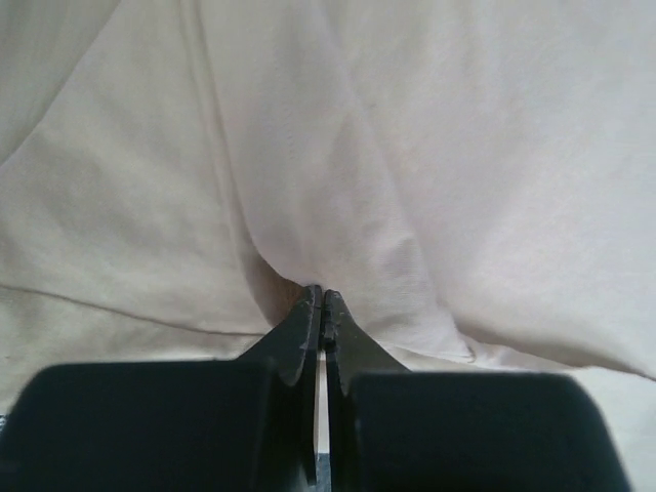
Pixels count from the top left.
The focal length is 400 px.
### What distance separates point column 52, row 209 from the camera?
Approximately 0.135 metres.

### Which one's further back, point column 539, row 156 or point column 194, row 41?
Point column 539, row 156.

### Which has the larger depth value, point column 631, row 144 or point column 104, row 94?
Point column 631, row 144.

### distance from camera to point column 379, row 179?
Approximately 0.160 metres.

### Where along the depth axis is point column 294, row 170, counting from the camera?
Approximately 0.152 metres.

